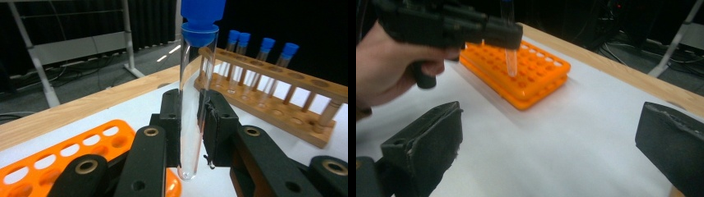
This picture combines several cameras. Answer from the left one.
Question: What's the camera's distance to the test tube at column 197, row 98?
Answer: 71 mm

Question: What's the camera's distance to the spot at pixel column 192, row 26?
Answer: 59 mm

Question: What's the camera's distance to the long wooden rack at column 278, row 107?
Answer: 315 mm

Question: What's the camera's distance to the white table sheet at column 220, row 182?
Answer: 210 mm

